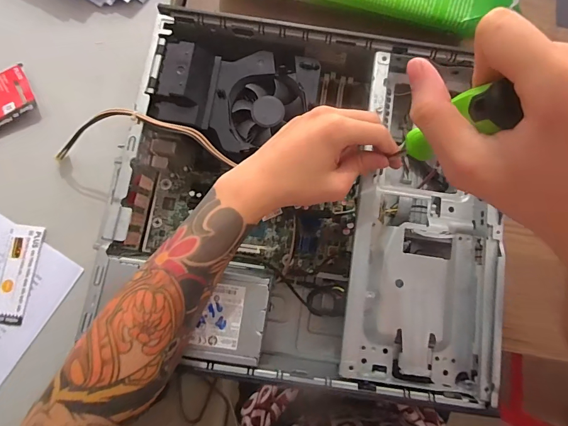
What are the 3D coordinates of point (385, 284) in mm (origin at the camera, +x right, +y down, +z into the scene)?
(99, 67, 346)

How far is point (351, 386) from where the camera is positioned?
32.0cm

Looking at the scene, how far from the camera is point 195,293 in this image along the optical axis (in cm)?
27.9

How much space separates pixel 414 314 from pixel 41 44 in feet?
1.793

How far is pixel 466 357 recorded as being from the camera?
34.6 cm

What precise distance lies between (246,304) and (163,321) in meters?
0.078

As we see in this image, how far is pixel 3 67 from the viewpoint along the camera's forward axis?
0.447 m

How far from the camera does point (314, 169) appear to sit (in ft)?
0.890

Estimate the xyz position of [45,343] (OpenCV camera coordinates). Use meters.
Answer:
(-0.256, 0.139, 0.408)

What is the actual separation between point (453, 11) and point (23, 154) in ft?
1.748

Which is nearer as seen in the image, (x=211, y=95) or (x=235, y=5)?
(x=211, y=95)

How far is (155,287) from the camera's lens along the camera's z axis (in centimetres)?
26.8

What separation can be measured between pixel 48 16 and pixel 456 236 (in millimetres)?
566

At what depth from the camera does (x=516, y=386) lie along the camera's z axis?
99.0 centimetres

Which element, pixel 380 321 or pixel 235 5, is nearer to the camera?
pixel 380 321

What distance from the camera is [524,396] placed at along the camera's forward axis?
0.977 meters

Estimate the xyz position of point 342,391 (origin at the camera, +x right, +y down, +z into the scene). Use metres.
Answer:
(0.052, 0.153, 0.320)

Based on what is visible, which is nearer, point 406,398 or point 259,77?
point 406,398

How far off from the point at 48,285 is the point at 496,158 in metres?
0.455

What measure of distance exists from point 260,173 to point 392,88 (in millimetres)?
205

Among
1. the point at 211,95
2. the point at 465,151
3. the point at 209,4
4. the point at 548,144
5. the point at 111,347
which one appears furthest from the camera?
the point at 209,4

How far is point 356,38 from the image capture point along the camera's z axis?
34.9cm

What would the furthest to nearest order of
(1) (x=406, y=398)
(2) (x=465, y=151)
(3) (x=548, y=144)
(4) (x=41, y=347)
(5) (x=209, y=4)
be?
(5) (x=209, y=4)
(4) (x=41, y=347)
(1) (x=406, y=398)
(2) (x=465, y=151)
(3) (x=548, y=144)
